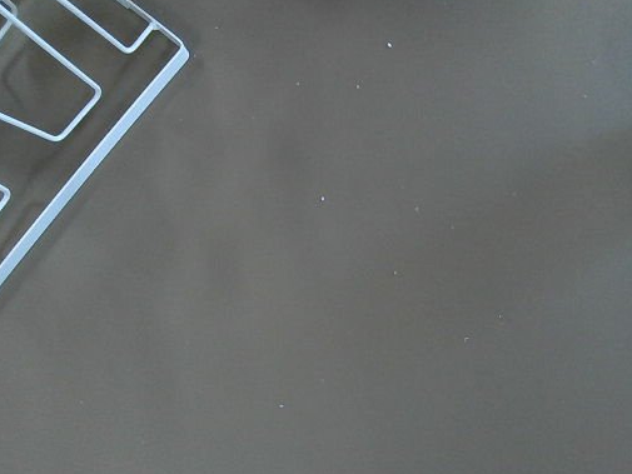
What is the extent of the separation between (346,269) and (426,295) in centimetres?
5.3

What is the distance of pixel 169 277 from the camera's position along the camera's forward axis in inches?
14.52

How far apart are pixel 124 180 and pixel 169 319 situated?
0.094 meters

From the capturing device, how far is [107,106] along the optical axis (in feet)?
1.257

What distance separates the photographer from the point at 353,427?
35.2 centimetres

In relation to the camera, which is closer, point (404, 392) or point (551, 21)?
point (404, 392)

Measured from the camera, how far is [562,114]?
1.218 ft

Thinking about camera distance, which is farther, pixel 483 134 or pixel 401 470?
pixel 483 134

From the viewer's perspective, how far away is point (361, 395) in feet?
1.163

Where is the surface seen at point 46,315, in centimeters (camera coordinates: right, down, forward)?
(-16.9, 5.0, 36.9)

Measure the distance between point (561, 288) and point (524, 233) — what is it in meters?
0.041

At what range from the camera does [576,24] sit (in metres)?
0.378

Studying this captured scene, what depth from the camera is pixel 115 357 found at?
1.194 feet

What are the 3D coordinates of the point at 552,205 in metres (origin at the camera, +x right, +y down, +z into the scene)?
(0.149, -0.020, 0.364)

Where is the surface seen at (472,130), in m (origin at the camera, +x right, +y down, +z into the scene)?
(0.100, -0.068, 0.372)

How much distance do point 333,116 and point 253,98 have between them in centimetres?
5.3

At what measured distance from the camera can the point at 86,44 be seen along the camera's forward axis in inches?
15.33

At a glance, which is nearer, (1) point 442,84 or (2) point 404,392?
(2) point 404,392

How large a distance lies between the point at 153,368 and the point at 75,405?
53mm

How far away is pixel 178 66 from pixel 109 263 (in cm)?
13.4

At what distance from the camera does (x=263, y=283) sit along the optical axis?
0.366 meters
